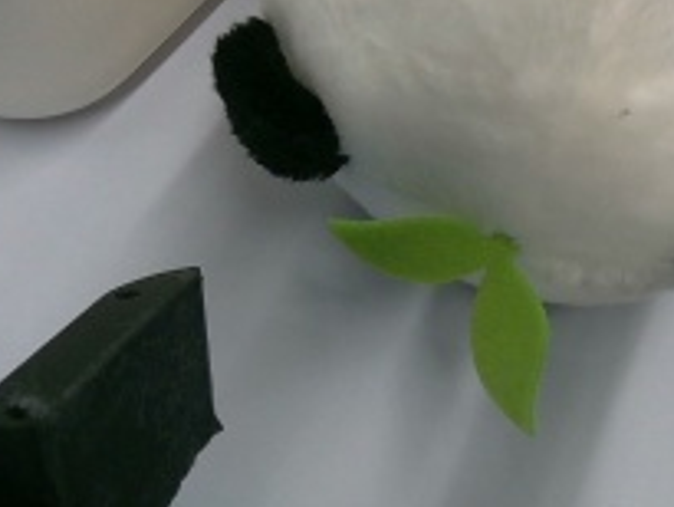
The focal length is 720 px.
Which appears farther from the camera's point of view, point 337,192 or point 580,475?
point 337,192

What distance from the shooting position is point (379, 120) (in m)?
0.136

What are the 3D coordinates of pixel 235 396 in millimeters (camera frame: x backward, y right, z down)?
(-177, -24, 34)

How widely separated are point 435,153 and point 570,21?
0.035m

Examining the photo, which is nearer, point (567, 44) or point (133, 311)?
point (133, 311)

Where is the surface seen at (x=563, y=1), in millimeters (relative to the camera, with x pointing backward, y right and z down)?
(-113, 37, -41)

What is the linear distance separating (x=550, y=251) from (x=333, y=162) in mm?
47

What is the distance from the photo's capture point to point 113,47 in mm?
194

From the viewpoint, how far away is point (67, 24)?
17.6 centimetres

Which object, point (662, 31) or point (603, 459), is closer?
point (662, 31)

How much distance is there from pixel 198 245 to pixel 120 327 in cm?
11.6

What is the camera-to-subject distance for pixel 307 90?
14.3 cm

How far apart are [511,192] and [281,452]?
0.083 m

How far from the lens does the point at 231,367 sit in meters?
0.180

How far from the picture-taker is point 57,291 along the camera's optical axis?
0.188 meters

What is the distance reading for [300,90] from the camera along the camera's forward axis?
14.3 centimetres

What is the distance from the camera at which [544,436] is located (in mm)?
173
